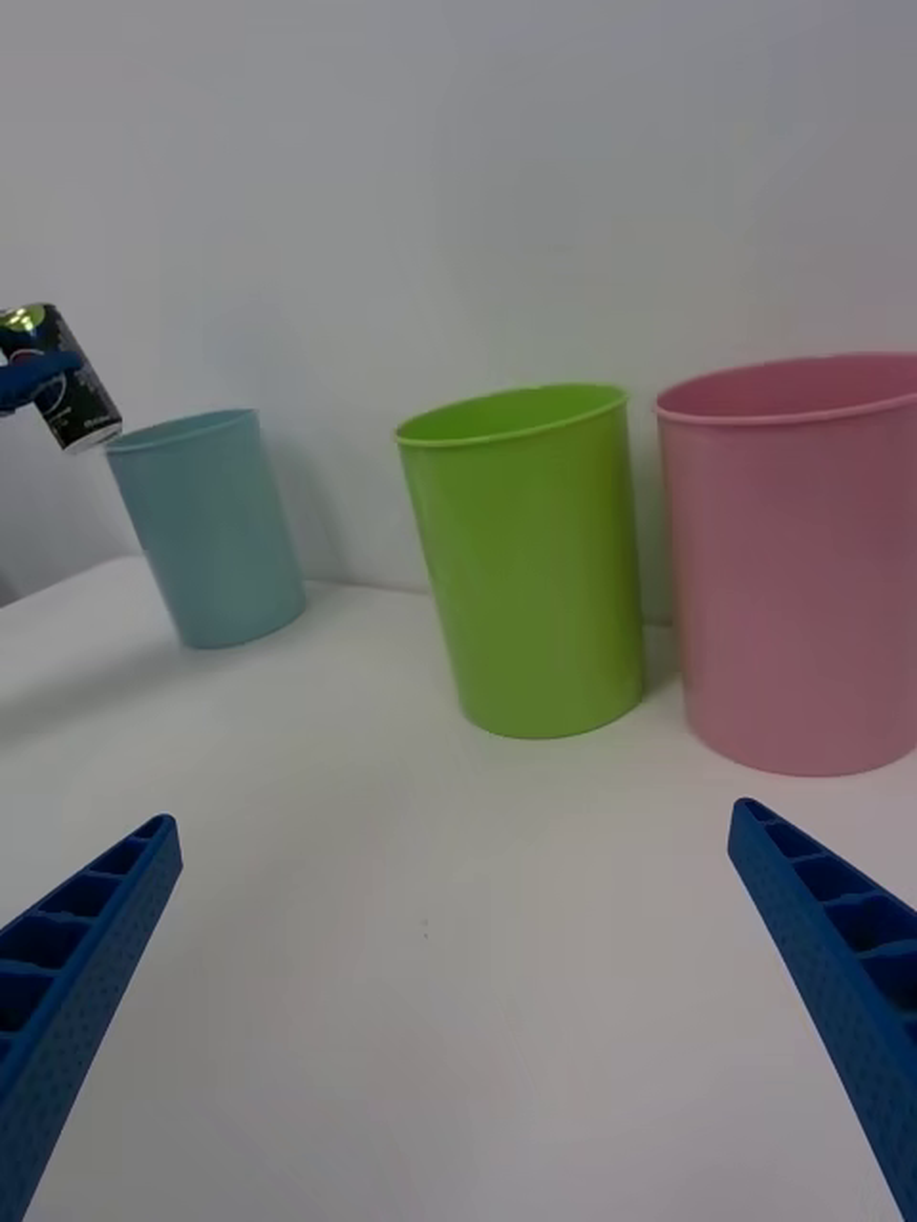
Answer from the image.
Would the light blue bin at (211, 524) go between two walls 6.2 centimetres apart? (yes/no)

no

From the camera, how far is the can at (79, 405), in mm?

Somewhere near 525 millimetres.

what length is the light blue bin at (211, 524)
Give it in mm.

Roughly 258 millimetres at its longest.

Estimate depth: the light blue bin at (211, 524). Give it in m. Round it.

I'd say 0.70 metres.

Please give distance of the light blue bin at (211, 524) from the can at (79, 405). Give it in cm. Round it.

Best guess: 19 centimetres.

